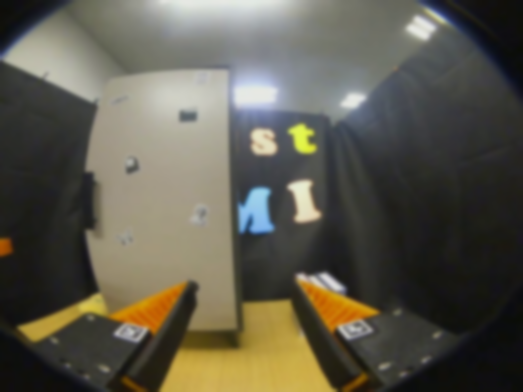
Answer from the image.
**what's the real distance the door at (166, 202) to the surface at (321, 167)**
approximately 3.6 feet

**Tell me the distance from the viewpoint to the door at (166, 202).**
approximately 1.1 feet

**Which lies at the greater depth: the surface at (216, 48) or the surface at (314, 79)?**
the surface at (314, 79)

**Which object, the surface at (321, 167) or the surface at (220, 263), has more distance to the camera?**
the surface at (321, 167)

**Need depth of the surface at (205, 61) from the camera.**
approximately 6.0 feet

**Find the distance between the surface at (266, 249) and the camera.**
approximately 3.5 feet

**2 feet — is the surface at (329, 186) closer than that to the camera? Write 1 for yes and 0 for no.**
0

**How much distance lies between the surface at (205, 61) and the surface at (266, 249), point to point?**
approximately 8.1 feet

